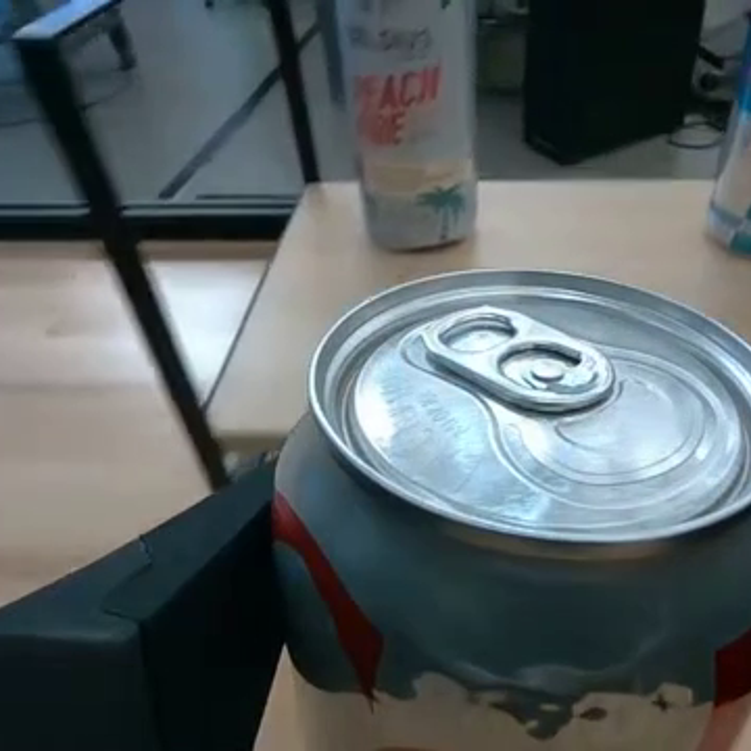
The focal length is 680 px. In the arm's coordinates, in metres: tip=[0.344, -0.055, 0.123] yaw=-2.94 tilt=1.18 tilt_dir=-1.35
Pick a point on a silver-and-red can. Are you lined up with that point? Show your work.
Silver-and-red can: pixel (539, 501)
Spot straight below the gripper: (534, 487)
Offset right in the picture ≈ -0.002 m
Offset up in the picture ≈ -0.028 m
Picture right, in the arm's axes = (cos(yaw), sin(yaw)) = (cos(-2.94), sin(-2.94)) = (-0.980, -0.200)
Picture up, in the arm's axes = (-sin(yaw), cos(yaw)) = (0.200, -0.980)
Move = offset right * picture right + offset up * picture up = -0.002 * (-0.980, -0.200) + (-0.028) * (0.200, -0.980) = (-0.004, 0.028) m
Goal = tip + move = (0.344, -0.055) + (-0.004, 0.028) = (0.340, -0.027) m
Distance to move = sqrt((-0.004)^2 + 0.028^2) = 0.028 m
Lined up (within 0.02 m)? 0.028 >= 0.02, so no
